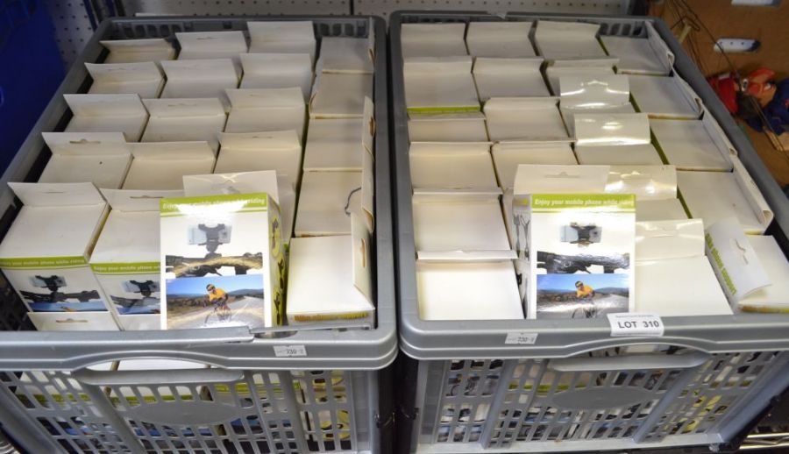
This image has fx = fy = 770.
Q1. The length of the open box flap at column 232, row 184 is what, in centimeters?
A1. 8

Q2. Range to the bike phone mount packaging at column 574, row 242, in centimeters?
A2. 65

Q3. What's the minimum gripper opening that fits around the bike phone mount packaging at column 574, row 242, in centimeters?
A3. 10

